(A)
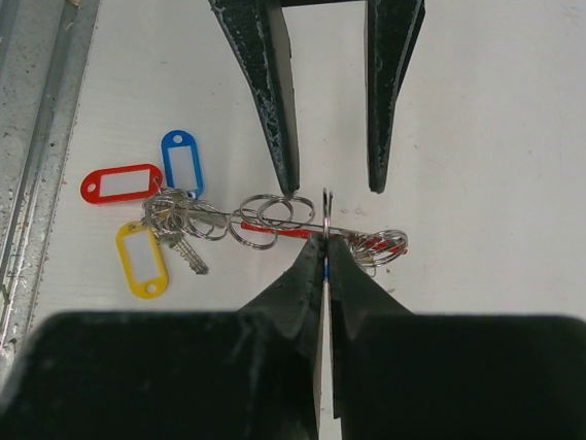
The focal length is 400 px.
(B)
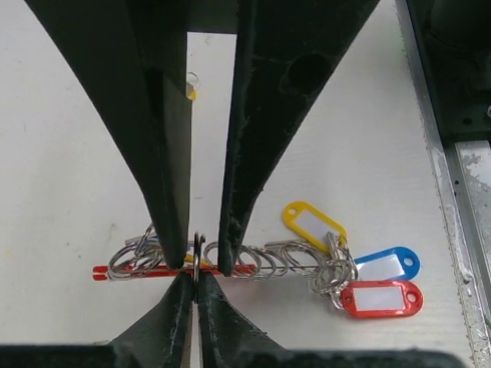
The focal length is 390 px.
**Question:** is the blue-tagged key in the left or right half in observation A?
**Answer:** Left

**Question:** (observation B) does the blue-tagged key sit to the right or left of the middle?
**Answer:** Right

